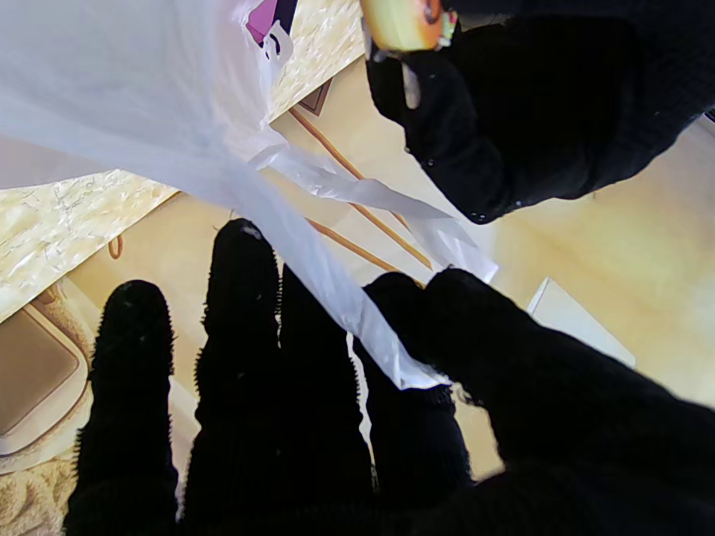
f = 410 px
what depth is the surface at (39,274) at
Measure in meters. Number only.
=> 0.368
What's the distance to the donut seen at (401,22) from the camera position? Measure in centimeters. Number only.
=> 9.7
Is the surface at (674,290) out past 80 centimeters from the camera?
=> no
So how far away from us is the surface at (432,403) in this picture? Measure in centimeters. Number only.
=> 10.1
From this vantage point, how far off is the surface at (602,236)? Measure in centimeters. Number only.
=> 56.7
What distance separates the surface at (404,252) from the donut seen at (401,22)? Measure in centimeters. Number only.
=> 45.3
